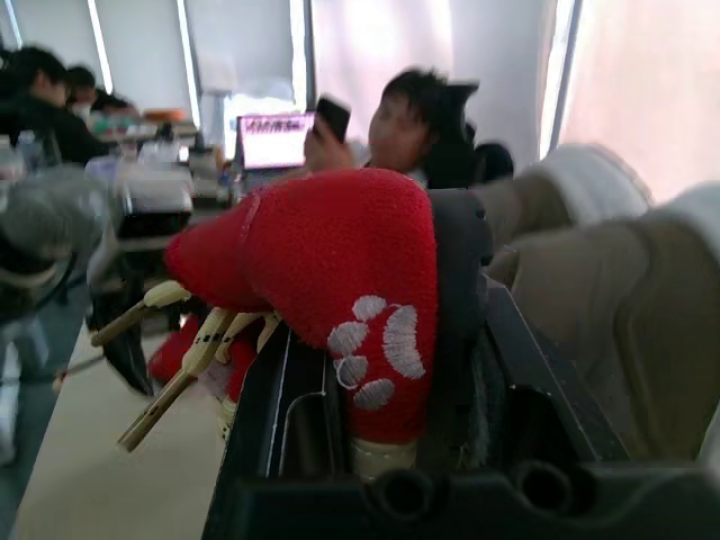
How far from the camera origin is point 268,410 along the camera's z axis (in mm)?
60

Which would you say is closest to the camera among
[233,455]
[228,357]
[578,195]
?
[233,455]

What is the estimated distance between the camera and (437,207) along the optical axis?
73 mm

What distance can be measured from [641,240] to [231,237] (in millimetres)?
136

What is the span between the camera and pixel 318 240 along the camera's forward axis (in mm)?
64

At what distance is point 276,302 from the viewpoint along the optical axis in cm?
6.8

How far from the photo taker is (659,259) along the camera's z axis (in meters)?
0.138

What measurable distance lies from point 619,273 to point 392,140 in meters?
0.884

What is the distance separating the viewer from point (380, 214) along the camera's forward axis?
0.212 feet

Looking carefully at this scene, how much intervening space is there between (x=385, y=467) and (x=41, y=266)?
1.178 feet

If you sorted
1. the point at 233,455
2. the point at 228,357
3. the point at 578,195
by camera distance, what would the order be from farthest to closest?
the point at 578,195 > the point at 228,357 > the point at 233,455

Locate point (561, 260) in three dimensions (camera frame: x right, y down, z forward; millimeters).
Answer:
(70, -4, 148)

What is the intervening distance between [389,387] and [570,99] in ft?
3.884

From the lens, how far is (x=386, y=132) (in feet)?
3.207

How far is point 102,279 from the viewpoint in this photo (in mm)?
236

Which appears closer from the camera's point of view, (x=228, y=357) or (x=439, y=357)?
(x=439, y=357)

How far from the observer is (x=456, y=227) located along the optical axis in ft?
0.235

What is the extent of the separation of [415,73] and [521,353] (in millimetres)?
991

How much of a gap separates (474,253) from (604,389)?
0.107 m

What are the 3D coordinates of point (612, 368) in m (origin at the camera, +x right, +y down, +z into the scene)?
(0.085, 0.032, 0.142)

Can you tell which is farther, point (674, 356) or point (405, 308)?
point (674, 356)

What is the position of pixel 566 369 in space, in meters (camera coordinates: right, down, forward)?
(0.031, 0.015, 0.064)

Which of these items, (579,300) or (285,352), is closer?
(285,352)
